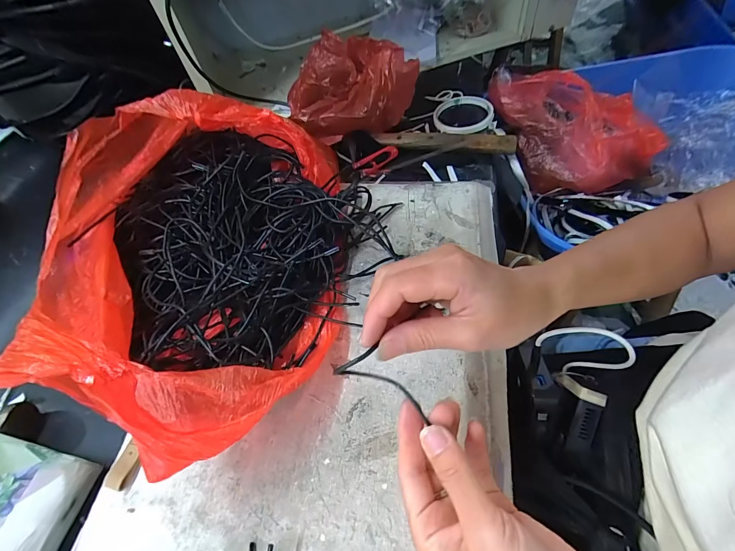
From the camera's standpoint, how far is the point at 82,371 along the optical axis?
0.660ft

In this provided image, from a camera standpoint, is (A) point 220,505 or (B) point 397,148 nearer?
(A) point 220,505

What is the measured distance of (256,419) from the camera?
248 millimetres

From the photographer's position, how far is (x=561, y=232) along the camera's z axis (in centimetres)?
59.1

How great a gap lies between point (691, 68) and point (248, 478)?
1050 mm

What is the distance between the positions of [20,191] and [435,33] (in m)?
0.68

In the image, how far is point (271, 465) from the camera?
27.2cm

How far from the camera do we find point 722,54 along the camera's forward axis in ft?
2.29

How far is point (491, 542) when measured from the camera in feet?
0.54

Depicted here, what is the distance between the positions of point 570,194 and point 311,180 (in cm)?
47.4

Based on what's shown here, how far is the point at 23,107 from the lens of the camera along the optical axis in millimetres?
534

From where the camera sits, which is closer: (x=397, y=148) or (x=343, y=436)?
(x=343, y=436)

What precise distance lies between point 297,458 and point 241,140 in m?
0.37

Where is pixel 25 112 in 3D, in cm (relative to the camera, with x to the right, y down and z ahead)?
(-52.0, -24.9, 53.7)

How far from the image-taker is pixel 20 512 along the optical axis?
0.803 ft

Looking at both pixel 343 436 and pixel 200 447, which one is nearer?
pixel 200 447

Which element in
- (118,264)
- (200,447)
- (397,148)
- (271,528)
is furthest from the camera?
(397,148)

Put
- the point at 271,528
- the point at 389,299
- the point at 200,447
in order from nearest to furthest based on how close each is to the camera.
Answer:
the point at 389,299
the point at 200,447
the point at 271,528

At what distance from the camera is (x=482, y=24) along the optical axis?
631mm

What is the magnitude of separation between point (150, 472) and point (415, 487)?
163mm

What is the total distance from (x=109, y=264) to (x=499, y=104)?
0.69 m

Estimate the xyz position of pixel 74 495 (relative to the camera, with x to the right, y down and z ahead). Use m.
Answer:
(-0.234, 0.176, 0.282)

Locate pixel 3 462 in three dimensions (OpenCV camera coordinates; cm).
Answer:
(-26.3, 13.5, 25.5)
